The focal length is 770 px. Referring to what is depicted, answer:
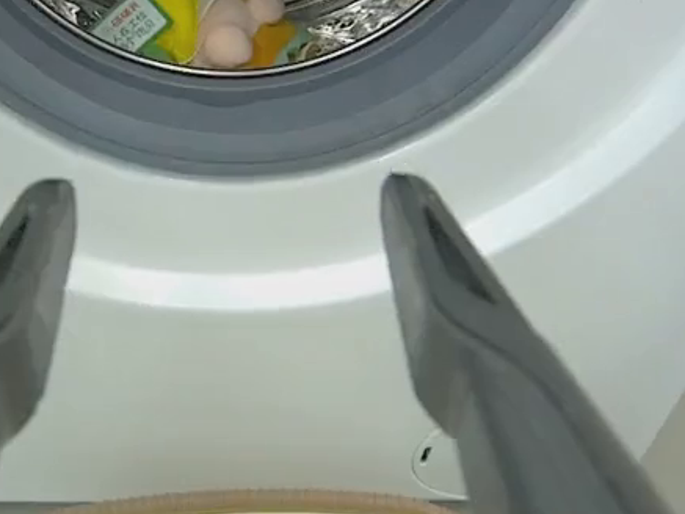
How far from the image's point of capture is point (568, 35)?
370 millimetres

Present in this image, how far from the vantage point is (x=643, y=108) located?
394 mm

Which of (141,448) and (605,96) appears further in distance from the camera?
(141,448)

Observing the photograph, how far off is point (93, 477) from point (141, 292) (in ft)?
0.597

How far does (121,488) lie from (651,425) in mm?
369

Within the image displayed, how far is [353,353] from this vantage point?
47.4 cm

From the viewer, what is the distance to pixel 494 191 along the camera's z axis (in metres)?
0.425

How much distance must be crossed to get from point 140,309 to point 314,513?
15.1 cm

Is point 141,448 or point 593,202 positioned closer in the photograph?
point 593,202

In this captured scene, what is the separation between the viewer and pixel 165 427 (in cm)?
50.4

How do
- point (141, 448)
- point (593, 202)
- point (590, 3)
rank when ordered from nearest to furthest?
1. point (590, 3)
2. point (593, 202)
3. point (141, 448)

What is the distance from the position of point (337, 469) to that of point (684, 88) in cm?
33.6

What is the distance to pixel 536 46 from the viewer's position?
14.57 inches

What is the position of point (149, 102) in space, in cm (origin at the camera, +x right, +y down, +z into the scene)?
(-10.4, -8.2, 39.5)

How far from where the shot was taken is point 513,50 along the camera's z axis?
0.367 metres

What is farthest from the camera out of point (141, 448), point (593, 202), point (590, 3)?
point (141, 448)

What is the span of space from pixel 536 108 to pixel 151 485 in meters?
0.366

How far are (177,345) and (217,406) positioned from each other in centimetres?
6.3

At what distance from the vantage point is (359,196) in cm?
41.8

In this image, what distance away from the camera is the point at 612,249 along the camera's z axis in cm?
44.0

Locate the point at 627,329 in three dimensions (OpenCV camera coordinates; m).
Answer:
(0.168, 0.042, 0.489)

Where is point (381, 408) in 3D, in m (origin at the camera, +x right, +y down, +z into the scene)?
(0.022, 0.097, 0.515)

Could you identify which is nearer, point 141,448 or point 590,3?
point 590,3
